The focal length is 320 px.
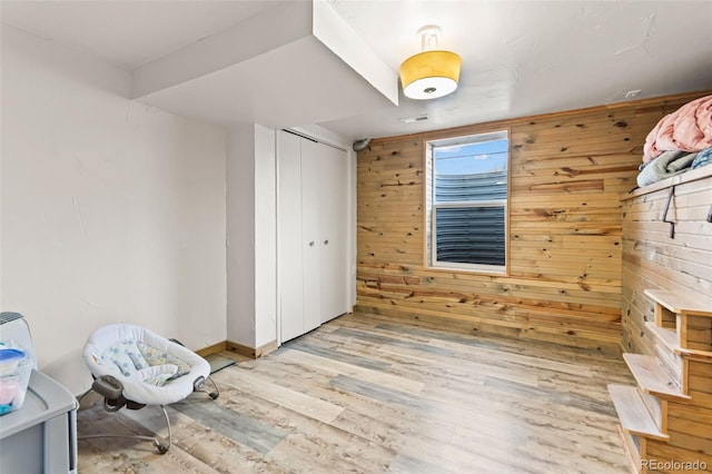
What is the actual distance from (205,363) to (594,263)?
342 cm

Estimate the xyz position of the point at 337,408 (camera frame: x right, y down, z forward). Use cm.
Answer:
(-12, 111, 204)

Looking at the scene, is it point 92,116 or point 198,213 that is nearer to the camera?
point 92,116

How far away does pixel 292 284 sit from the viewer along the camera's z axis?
328 centimetres

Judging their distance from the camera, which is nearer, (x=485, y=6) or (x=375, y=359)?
(x=485, y=6)

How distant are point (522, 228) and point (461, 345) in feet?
4.46

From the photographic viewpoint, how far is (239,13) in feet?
5.46

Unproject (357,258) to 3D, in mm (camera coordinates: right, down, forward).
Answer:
(23, 294, 4289)

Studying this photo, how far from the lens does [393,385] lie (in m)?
2.36

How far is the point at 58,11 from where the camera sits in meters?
1.66

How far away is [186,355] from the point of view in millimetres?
2113

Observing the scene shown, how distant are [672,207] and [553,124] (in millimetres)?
1565

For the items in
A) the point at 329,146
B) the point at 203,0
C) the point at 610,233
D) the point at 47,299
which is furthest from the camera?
the point at 329,146

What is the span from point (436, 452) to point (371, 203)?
2956 millimetres

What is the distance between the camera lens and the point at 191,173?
270 cm

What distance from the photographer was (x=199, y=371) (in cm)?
198

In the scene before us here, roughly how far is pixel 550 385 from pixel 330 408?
5.34ft

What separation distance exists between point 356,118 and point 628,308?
3028mm

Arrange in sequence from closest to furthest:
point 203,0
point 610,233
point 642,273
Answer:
point 203,0
point 642,273
point 610,233

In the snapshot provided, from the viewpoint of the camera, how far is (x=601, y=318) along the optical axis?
297cm

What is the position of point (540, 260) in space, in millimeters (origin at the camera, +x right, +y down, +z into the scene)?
(1871, 243, 3211)

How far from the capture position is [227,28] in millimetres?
1772

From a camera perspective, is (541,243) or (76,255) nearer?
(76,255)
